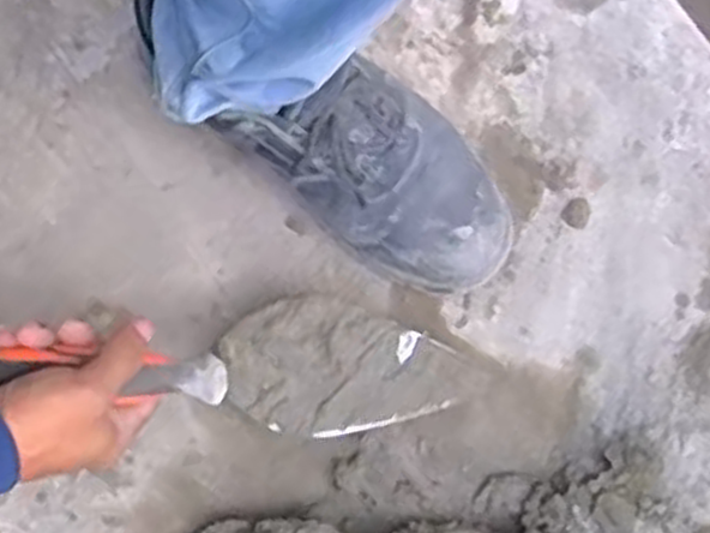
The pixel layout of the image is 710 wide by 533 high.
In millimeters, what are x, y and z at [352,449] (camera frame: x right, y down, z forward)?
(-2, 120, 631)

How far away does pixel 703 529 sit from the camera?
1.970 feet

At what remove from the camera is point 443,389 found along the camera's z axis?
1.967ft

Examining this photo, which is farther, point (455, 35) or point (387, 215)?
point (455, 35)

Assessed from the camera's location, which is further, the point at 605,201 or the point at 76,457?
the point at 605,201

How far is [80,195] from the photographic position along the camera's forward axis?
650 mm

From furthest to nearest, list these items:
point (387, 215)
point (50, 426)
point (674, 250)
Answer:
point (674, 250) > point (387, 215) > point (50, 426)

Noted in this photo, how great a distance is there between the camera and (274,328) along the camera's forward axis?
0.580 meters

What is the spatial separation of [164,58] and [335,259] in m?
0.199

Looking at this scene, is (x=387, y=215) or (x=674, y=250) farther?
(x=674, y=250)

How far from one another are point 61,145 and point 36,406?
24.9cm

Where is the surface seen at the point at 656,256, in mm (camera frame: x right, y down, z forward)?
(206, -7, 662)

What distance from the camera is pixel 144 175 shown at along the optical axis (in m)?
0.655

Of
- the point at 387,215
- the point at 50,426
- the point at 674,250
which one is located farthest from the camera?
the point at 674,250

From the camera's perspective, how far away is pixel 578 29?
0.680m

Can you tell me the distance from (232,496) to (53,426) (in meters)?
0.194

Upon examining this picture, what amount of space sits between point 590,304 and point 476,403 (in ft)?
0.341

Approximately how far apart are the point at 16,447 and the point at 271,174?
0.899ft

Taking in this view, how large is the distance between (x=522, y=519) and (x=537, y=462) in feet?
0.127

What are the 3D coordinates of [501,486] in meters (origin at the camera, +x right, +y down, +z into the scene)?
(0.096, 0.145, 0.633)

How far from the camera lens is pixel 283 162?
1.909 ft

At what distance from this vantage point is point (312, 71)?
0.468 metres

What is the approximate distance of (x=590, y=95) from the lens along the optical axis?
2.226ft
